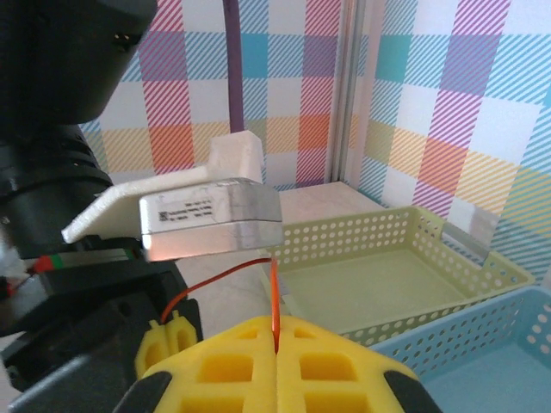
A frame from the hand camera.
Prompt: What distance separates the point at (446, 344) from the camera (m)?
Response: Its depth is about 0.342 metres.

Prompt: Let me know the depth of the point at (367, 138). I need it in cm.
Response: Maybe 79.8 centimetres.

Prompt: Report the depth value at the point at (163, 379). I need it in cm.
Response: 6.2 centimetres.

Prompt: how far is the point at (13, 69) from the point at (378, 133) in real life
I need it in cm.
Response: The distance is about 73.4 centimetres.

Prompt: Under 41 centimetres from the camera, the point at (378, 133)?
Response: no

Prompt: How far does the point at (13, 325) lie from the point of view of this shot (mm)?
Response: Depth: 107 millimetres.

